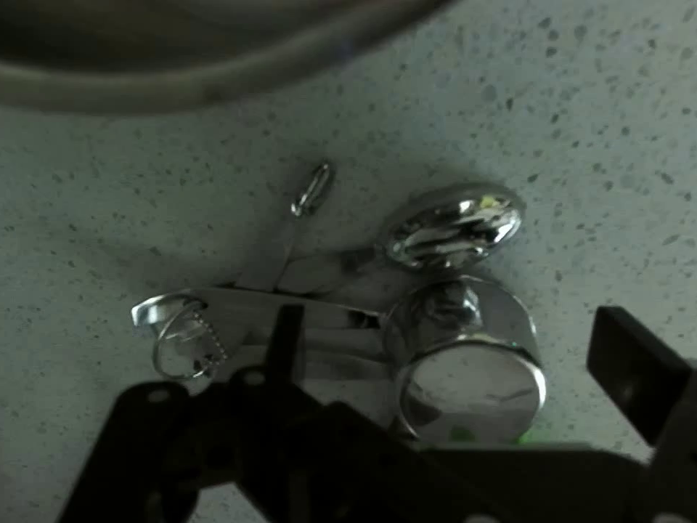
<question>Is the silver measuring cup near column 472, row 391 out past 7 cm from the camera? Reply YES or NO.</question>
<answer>YES.</answer>
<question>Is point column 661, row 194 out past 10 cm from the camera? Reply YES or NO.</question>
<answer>YES.</answer>
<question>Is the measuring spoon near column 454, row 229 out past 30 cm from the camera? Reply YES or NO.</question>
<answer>NO.</answer>
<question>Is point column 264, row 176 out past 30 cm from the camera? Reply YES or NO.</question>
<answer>NO.</answer>
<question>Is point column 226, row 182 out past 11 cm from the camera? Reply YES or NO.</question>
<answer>YES.</answer>
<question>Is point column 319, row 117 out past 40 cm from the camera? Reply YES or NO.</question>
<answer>NO.</answer>
